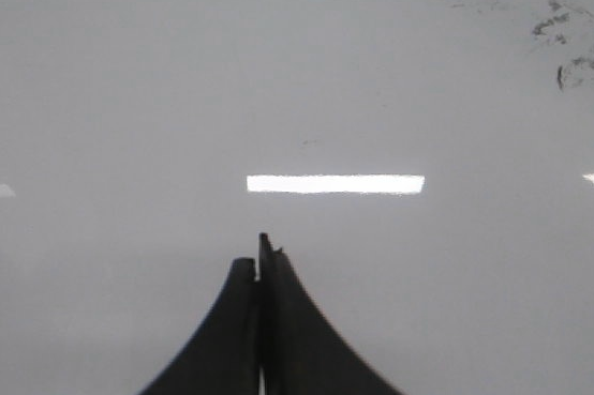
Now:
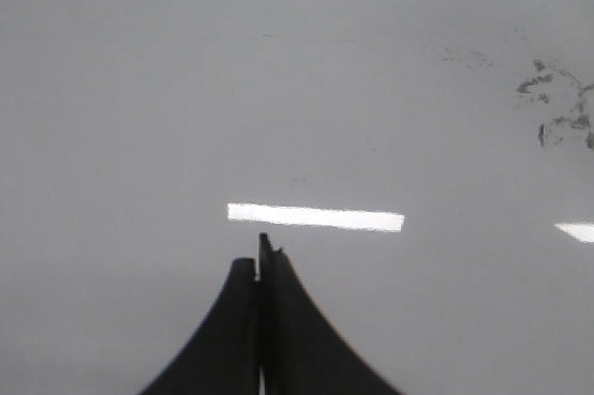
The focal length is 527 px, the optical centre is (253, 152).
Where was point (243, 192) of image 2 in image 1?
[256, 161]
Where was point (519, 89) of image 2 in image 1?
[534, 31]
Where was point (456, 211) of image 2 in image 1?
[473, 163]
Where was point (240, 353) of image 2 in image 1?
on the gripper
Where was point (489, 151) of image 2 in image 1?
[505, 99]
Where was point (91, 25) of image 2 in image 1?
out of view
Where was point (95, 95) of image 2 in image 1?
[98, 71]
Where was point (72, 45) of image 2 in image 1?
[70, 21]
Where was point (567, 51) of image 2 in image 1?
out of view
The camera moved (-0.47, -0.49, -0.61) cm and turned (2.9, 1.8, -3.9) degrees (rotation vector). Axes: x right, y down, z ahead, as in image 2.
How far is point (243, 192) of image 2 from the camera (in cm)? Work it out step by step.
Same point in image 1: (256, 161)
Lens distortion: small
Corrected for the turn = (256, 161) rotated by (-2.9, -1.8, 3.9) degrees = (238, 187)
Shift in x = 238 − 243 = -5 px, too small to triangulate
Depth by eye ≈ 34.4 cm
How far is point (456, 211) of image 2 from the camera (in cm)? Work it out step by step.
Same point in image 1: (473, 163)
Lens distortion: small
Corrected for the turn = (473, 163) rotated by (-2.9, -1.8, 3.9) degrees = (452, 204)
Shift in y = 204 − 211 = -7 px, too small to triangulate
Depth by eye ≈ 33.5 cm
